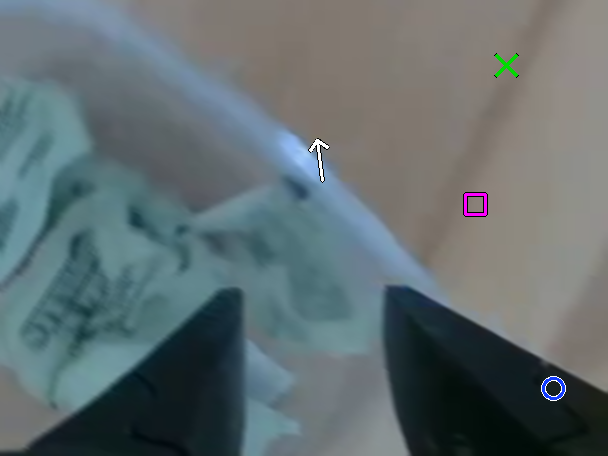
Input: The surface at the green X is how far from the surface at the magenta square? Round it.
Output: 3 centimetres.
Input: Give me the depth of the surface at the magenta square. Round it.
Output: 16 centimetres.
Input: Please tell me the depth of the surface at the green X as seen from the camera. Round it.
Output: 15 centimetres.
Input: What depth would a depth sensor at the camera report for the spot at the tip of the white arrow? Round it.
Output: 14 centimetres.
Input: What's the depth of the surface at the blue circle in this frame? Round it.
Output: 7 centimetres.
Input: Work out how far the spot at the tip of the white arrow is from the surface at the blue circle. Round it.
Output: 8 centimetres.
